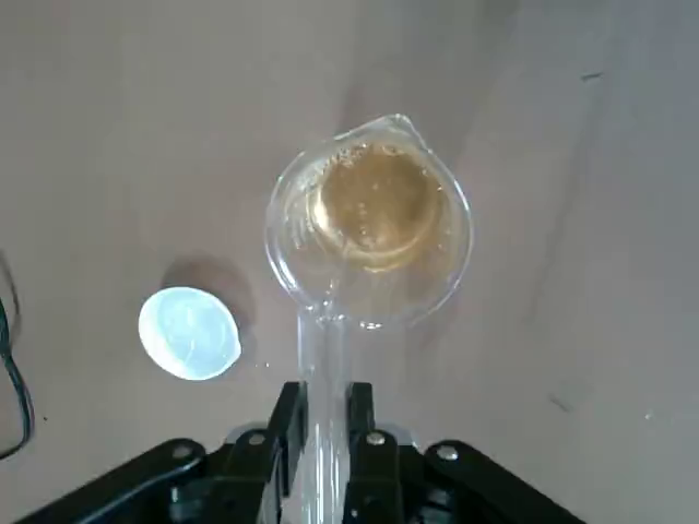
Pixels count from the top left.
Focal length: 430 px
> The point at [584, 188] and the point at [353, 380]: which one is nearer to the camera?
Measured from the camera, the closer of the point at [584, 188] and the point at [353, 380] is the point at [584, 188].
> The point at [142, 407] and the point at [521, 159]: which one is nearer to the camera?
Measured from the camera, the closer of the point at [142, 407] and the point at [521, 159] is the point at [521, 159].
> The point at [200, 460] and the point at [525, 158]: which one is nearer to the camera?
Measured from the camera, the closer of the point at [200, 460] and the point at [525, 158] is the point at [200, 460].
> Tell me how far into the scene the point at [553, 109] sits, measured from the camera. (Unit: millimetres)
The point at [553, 109] lies at roughly 225 mm from the camera.
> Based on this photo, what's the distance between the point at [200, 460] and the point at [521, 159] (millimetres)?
The point at [200, 460] and the point at [521, 159] sit about 216 mm from each other.
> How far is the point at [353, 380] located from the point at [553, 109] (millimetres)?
As the crow flies, the point at [353, 380] to the point at [553, 109] is 209 mm.
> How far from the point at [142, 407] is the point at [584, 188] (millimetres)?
As the crow flies, the point at [584, 188] to the point at [142, 407] is 345 mm.
